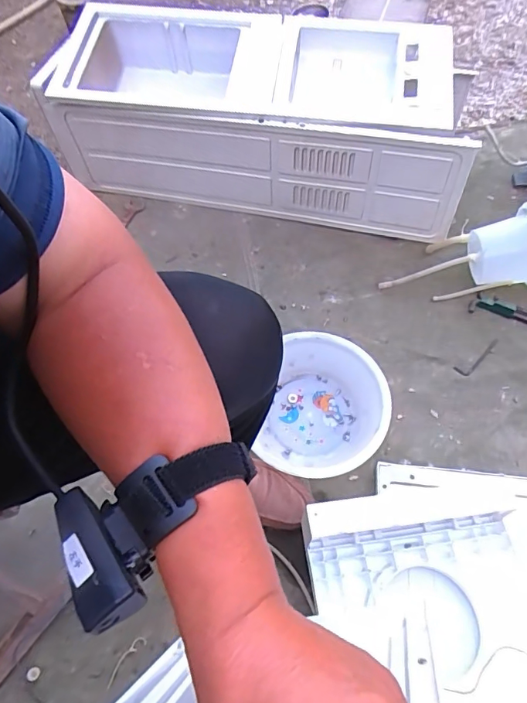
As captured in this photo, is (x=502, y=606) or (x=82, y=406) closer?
(x=82, y=406)

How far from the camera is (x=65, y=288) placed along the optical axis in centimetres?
24.8

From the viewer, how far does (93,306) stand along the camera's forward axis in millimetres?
248

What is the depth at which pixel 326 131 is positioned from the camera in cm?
92.7

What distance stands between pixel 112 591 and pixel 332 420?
0.619m

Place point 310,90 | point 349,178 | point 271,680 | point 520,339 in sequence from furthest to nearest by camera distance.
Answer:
1. point 310,90
2. point 349,178
3. point 520,339
4. point 271,680

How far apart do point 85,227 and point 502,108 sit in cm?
135.3

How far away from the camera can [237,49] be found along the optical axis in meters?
1.185

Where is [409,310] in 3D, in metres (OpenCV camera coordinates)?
(0.294, -0.082, 0.922)

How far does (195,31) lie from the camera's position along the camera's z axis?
111.5 cm

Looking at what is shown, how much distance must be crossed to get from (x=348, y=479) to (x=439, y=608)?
222 mm

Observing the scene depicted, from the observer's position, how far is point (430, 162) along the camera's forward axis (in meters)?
0.878

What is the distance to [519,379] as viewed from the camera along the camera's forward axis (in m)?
0.828

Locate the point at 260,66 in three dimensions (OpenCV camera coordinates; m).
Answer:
(-0.007, -0.740, 1.209)

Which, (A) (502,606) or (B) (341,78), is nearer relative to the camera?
(A) (502,606)

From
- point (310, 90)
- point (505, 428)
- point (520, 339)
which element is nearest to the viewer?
point (505, 428)

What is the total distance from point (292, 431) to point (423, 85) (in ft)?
2.321

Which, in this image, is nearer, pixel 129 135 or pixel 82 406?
pixel 82 406

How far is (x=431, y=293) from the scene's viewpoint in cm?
92.7

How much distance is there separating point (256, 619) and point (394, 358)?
71.3 centimetres

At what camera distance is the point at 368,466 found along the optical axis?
753 mm

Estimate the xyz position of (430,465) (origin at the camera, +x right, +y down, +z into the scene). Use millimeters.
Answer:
(270, 185, 732)

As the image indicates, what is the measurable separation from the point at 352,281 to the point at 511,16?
1.080m
